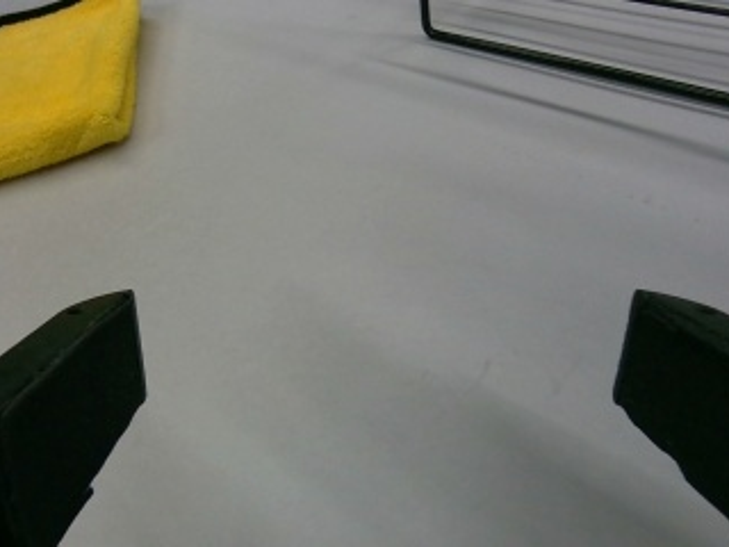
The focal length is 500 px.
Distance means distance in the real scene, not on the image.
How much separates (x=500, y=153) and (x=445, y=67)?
63mm

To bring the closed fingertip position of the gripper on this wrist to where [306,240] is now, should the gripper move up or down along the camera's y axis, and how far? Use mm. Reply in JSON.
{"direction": "up", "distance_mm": 21}

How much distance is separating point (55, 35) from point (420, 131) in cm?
24.0

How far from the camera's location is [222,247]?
0.608 feet

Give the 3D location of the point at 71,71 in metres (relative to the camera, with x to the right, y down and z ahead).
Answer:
(-0.159, -0.109, 0.256)

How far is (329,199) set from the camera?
19.3 cm

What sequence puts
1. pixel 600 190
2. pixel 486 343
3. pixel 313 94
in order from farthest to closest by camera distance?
pixel 313 94
pixel 600 190
pixel 486 343

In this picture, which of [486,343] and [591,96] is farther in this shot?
[591,96]

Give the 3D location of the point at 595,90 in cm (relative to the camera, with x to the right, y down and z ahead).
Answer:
(9.4, -7.5, 20.9)

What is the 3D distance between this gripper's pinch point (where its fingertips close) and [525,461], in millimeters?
59

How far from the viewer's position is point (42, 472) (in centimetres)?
6.2

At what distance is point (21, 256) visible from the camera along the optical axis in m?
0.197

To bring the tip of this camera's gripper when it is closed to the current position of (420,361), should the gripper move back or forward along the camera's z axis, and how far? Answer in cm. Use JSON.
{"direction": "forward", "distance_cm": 3.7}

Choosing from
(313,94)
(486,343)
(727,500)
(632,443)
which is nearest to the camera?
(727,500)

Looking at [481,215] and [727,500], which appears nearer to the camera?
[727,500]

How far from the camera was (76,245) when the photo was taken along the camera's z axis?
19.7cm

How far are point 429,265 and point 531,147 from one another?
0.221ft

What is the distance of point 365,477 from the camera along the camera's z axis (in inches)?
5.19

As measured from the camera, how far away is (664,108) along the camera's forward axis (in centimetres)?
19.7

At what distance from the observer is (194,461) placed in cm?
13.9

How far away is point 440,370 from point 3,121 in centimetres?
24.5

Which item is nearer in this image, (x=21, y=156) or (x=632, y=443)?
(x=632, y=443)

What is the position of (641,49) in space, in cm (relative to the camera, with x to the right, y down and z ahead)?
(11.9, -9.7, 22.0)

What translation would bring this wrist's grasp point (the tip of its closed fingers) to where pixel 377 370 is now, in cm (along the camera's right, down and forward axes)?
(0.2, 2.1, 3.7)

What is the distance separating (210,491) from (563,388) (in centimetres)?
10.2

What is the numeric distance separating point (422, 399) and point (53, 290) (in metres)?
0.147

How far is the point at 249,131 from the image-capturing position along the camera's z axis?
0.735 ft
